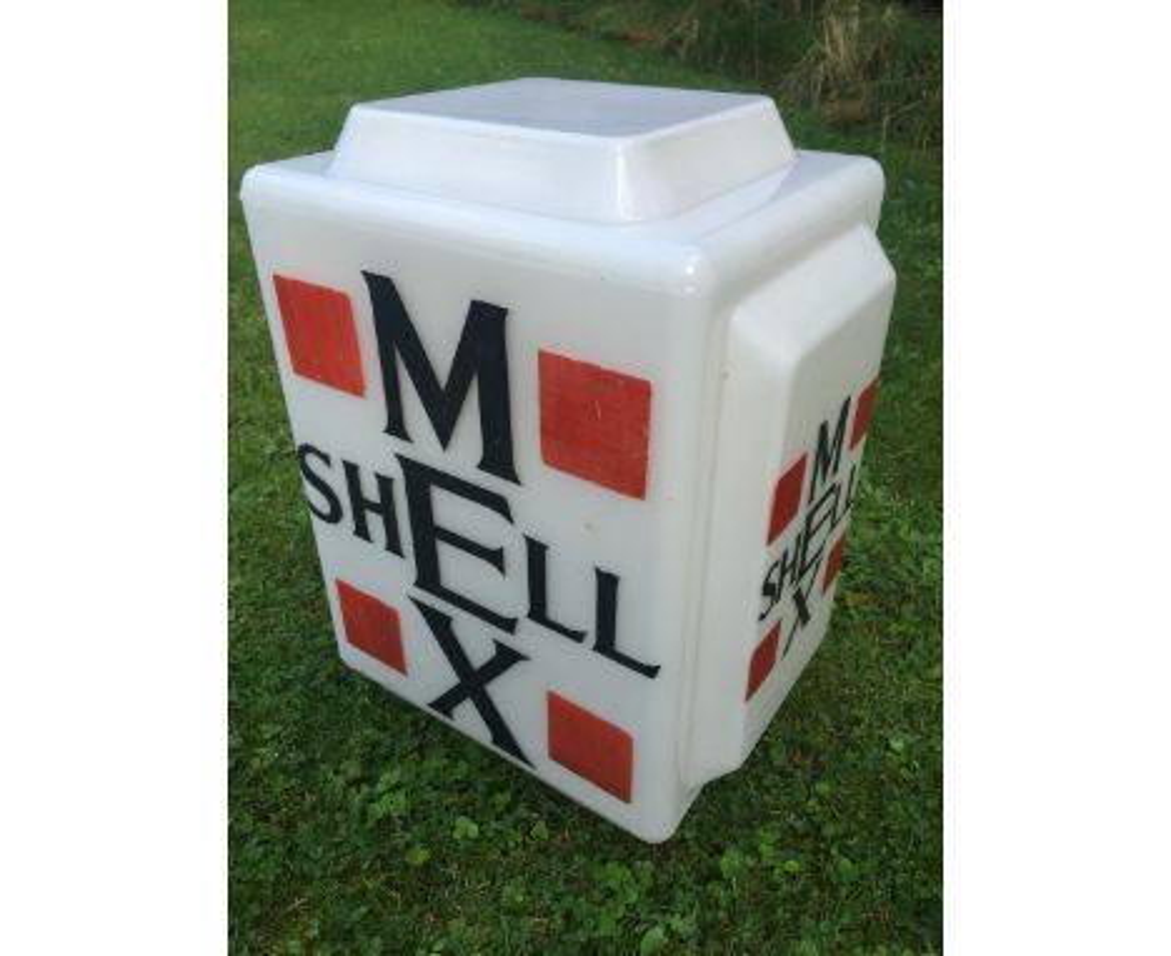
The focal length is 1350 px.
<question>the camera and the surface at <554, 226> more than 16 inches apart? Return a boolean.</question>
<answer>true</answer>
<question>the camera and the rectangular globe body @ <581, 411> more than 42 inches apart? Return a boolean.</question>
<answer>false</answer>
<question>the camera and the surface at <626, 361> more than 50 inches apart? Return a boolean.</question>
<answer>false</answer>
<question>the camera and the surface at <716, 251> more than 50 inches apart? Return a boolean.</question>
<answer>false</answer>
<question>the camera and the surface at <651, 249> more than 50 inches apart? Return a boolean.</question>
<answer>false</answer>
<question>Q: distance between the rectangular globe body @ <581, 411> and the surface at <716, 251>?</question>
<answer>12.1 centimeters</answer>
